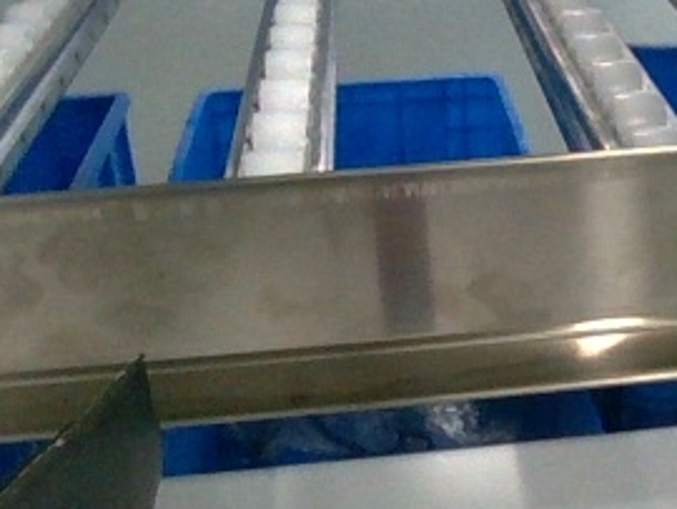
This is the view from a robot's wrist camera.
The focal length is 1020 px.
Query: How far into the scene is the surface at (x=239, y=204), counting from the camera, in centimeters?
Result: 31 centimeters
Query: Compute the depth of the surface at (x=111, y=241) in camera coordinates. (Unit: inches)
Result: 13 inches
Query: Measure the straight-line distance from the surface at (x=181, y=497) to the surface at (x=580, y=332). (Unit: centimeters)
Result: 19 centimeters
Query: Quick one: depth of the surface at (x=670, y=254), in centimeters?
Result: 32 centimeters
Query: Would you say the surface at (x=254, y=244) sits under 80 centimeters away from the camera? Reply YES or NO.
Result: YES
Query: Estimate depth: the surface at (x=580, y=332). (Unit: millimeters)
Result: 342 millimeters
